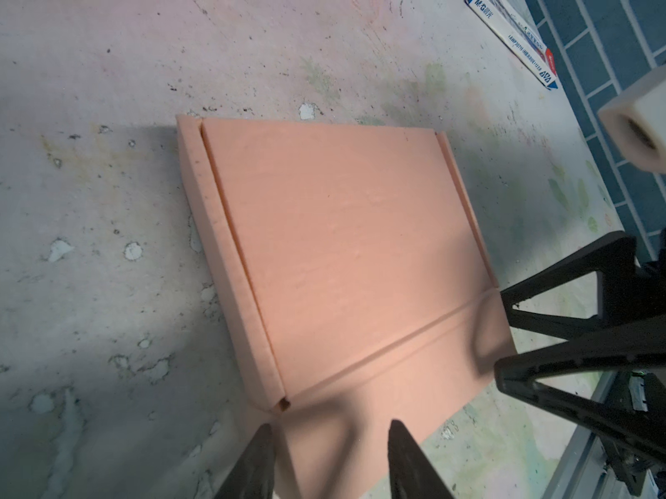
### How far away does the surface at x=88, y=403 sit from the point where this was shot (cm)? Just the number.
9.8

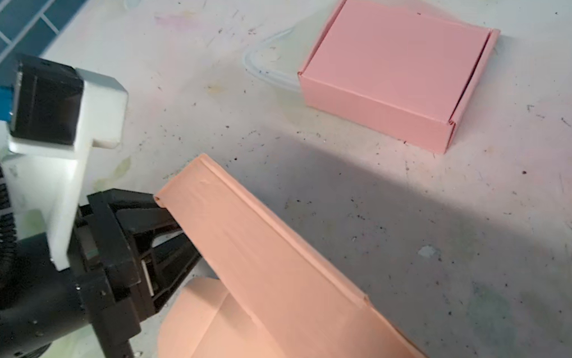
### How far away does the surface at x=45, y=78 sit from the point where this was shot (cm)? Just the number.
17.3

